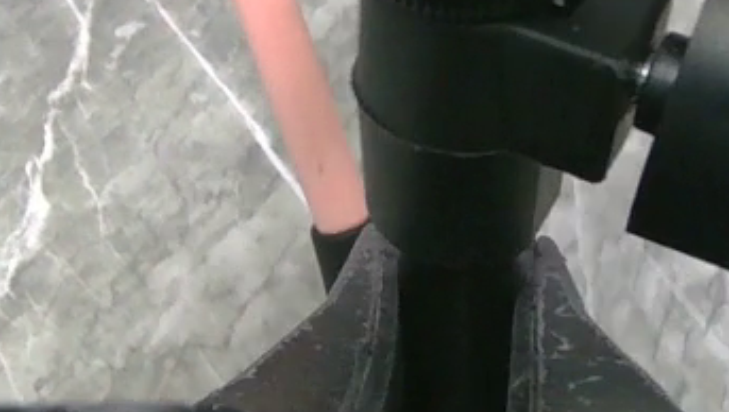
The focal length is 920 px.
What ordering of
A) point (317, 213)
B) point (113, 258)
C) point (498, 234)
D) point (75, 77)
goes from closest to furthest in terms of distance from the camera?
point (498, 234)
point (317, 213)
point (113, 258)
point (75, 77)

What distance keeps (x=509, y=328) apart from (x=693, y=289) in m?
0.161

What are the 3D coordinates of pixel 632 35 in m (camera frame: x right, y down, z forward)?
(0.024, -0.015, 0.080)

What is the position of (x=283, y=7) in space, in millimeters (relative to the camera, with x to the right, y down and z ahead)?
(-16, -42, 197)

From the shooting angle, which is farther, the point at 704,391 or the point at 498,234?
the point at 704,391

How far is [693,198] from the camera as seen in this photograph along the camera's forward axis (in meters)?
0.083

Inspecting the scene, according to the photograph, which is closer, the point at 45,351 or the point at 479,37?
the point at 479,37

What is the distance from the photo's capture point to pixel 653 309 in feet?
0.796

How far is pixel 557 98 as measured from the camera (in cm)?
8.2

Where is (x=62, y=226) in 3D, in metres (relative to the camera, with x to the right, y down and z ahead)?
(-0.073, 0.004, 0.243)

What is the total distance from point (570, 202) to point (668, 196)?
0.588 feet

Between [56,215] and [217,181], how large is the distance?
0.131ft

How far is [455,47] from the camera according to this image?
0.081m

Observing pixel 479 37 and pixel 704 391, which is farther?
pixel 704 391

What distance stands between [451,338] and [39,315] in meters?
0.151

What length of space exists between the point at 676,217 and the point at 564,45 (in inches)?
0.83

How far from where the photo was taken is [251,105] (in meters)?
0.272

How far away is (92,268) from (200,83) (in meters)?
0.066

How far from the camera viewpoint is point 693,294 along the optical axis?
24.6 centimetres

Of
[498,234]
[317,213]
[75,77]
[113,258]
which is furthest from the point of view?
[75,77]

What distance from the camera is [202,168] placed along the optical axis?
0.257m

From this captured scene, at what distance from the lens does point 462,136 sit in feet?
0.289

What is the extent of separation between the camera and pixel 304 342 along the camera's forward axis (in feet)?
0.325
